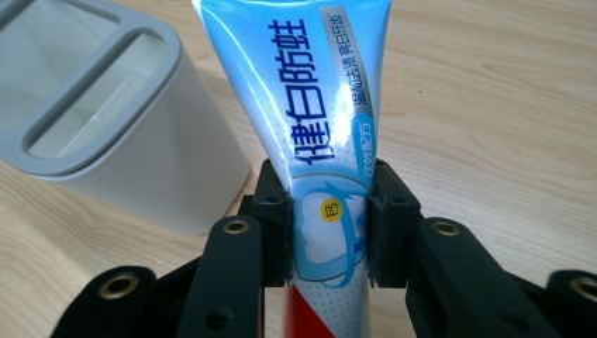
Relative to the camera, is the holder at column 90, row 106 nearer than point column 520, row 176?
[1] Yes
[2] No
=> 1
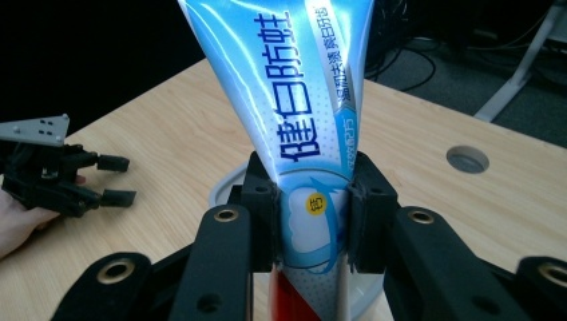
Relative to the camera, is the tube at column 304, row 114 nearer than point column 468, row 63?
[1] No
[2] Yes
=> 2
